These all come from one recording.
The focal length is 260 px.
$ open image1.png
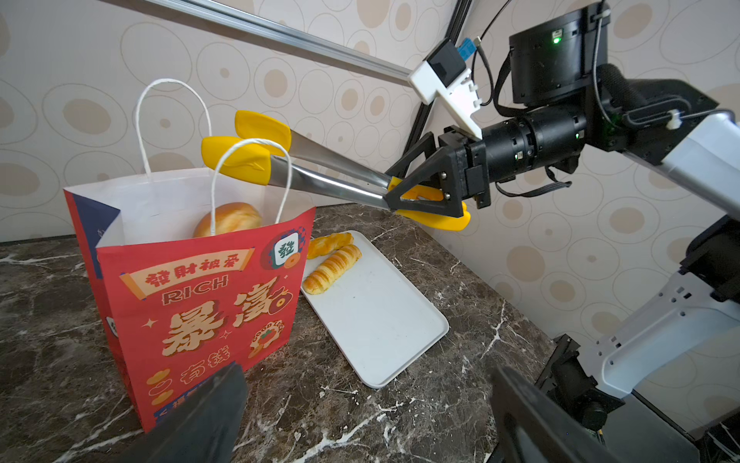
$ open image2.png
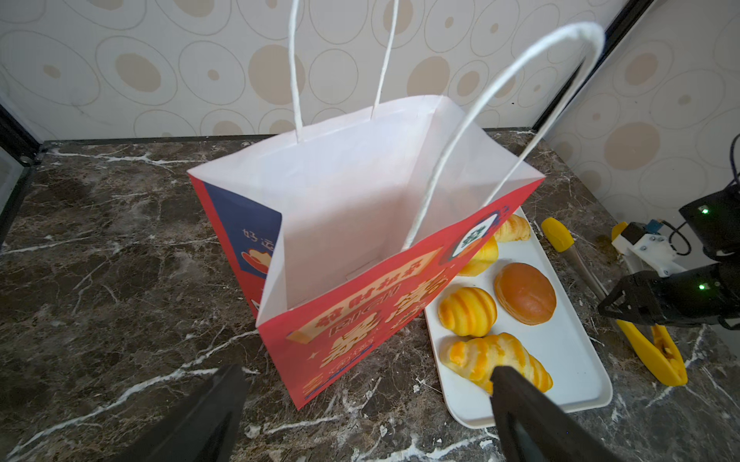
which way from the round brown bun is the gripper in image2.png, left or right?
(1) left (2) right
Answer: 1
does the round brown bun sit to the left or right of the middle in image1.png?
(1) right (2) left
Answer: 2
